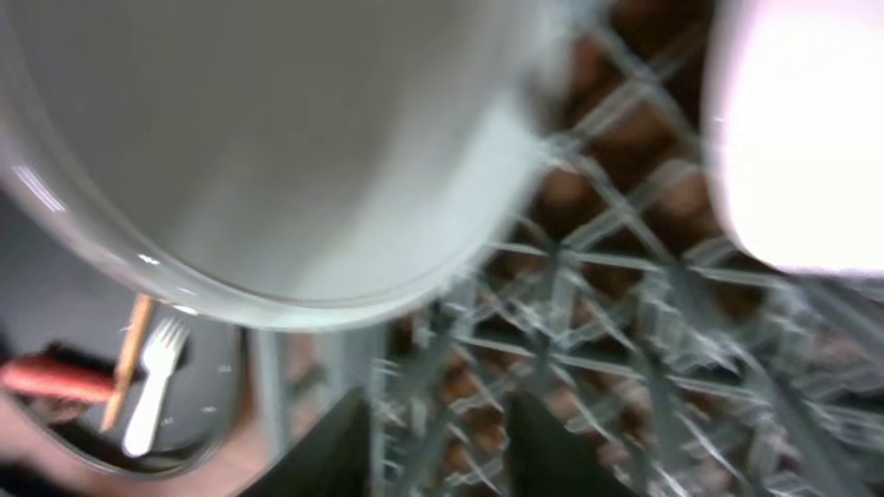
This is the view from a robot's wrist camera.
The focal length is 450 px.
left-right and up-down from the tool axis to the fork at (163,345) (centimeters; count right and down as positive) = [-22.4, 15.1]
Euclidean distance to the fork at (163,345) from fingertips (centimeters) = 34.9
